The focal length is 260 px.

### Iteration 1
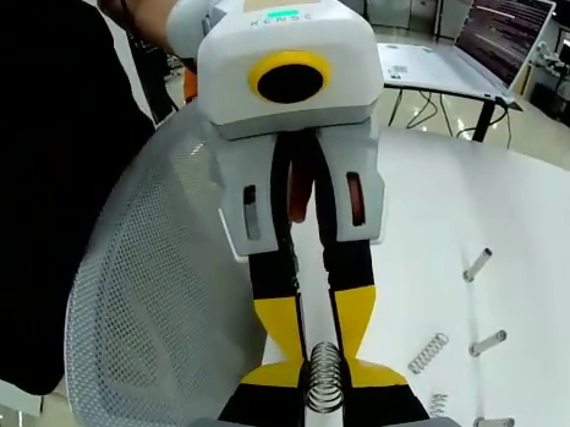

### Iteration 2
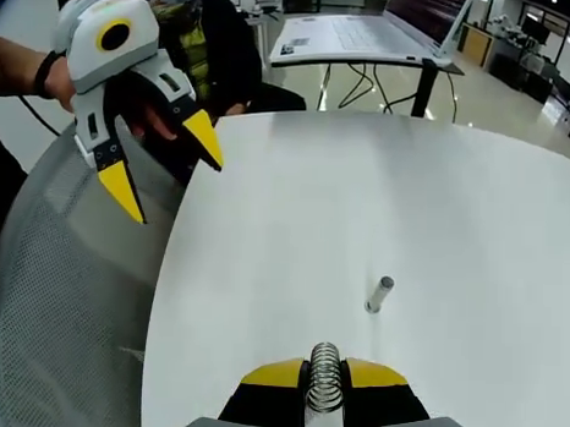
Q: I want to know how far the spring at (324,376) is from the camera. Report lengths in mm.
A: 101 millimetres
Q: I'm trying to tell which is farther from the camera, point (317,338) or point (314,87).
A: Point (314,87)
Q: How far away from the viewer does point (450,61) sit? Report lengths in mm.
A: 280 millimetres
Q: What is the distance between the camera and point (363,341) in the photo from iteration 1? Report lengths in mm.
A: 232 millimetres
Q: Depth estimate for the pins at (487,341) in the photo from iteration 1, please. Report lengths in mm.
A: 172 millimetres
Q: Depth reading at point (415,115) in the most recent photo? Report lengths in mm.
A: 564 millimetres
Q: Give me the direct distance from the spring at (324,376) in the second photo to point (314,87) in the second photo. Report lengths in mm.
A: 2472 millimetres
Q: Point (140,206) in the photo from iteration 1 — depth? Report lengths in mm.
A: 240 millimetres
